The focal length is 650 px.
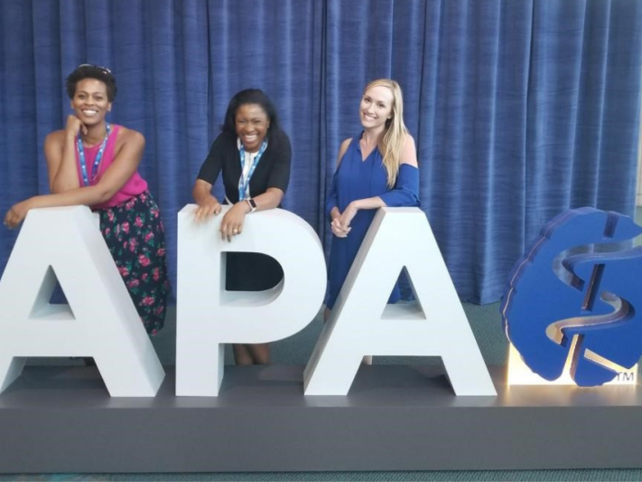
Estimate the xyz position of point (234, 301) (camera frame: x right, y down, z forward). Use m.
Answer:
(-0.25, 0.17, 1.83)

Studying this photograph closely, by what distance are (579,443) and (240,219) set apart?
112 centimetres

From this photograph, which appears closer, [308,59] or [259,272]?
[259,272]

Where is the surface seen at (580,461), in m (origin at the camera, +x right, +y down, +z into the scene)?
(0.72, 0.61, 1.82)

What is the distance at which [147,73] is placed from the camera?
11.3 ft

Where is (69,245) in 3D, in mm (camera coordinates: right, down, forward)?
(-669, 12, 1709)

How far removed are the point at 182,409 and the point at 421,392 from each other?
665mm

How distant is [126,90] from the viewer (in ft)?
11.1

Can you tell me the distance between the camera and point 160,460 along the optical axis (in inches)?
69.3

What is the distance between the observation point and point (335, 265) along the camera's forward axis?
2335 mm

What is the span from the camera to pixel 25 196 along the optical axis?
349 centimetres

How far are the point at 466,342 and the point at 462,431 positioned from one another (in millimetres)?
242

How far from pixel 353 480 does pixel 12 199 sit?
2.59 m

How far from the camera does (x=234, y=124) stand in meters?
2.03

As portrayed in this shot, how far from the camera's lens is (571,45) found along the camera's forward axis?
352cm

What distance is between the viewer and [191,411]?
67.5 inches

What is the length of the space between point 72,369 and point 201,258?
0.62m

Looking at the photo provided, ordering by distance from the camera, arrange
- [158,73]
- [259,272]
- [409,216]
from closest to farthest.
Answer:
[409,216], [259,272], [158,73]

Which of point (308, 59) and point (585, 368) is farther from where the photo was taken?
point (308, 59)

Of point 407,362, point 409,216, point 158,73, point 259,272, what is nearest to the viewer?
point 409,216

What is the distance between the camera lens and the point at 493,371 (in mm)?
2024

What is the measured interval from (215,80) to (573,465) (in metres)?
2.49

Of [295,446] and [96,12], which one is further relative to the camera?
[96,12]
